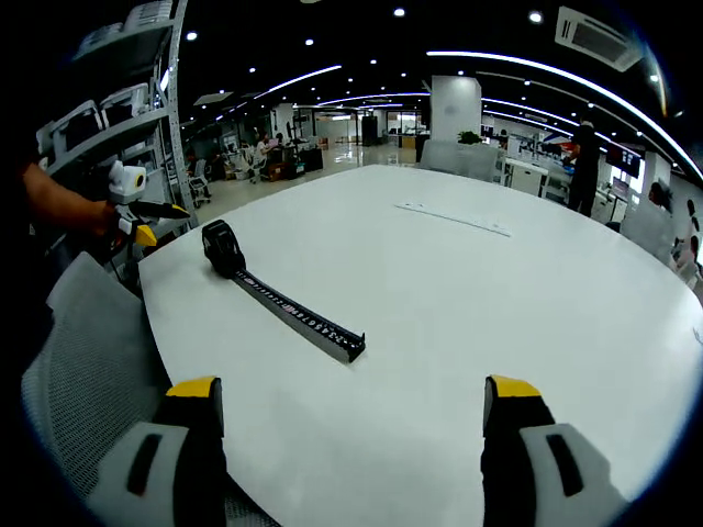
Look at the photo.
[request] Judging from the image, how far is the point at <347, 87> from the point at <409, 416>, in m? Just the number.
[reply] 7.0
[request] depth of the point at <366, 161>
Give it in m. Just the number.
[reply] 4.6
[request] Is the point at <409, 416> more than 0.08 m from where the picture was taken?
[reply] yes
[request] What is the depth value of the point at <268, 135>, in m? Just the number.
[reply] 5.1
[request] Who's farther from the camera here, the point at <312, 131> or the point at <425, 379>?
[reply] point at <312, 131>
